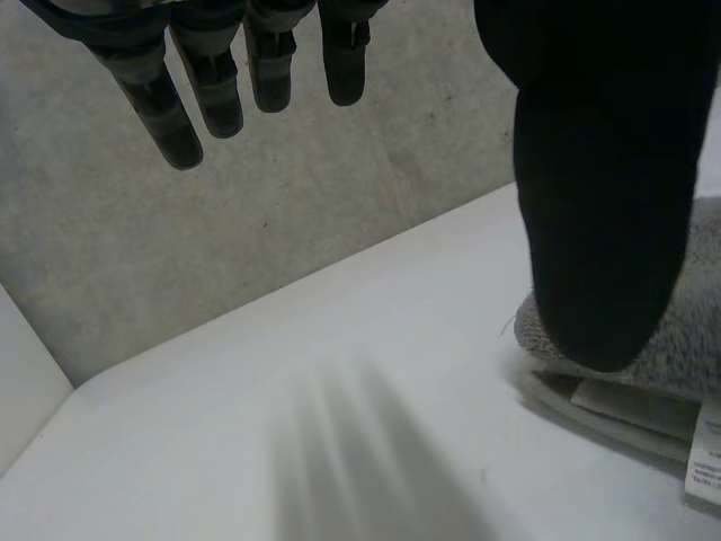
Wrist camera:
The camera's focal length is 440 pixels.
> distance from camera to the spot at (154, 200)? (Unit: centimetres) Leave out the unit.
62.2
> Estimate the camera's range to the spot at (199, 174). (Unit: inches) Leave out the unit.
24.8
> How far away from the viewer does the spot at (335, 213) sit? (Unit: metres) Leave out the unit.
0.693
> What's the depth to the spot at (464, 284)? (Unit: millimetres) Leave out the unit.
457
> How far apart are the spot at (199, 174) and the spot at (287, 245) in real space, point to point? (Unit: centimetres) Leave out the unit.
16.2
